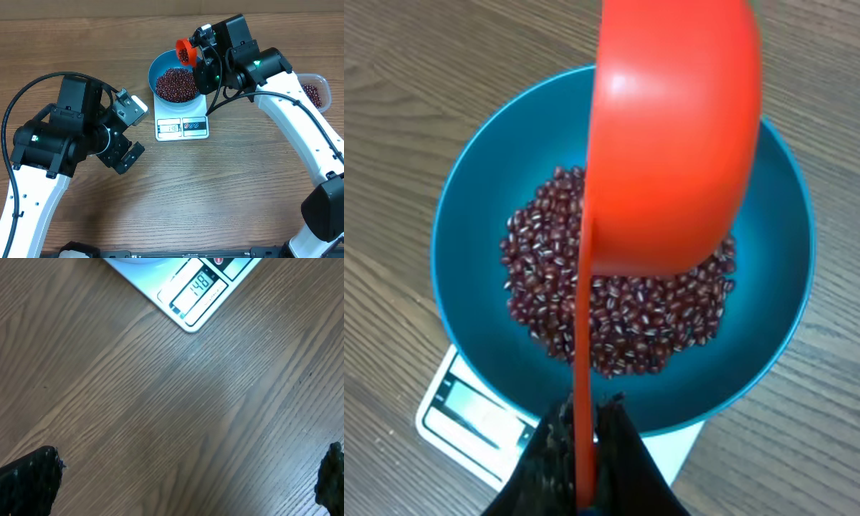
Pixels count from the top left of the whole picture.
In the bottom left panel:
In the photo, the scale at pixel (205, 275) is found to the right of the gripper.
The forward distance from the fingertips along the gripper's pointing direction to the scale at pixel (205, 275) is 26.5 cm.
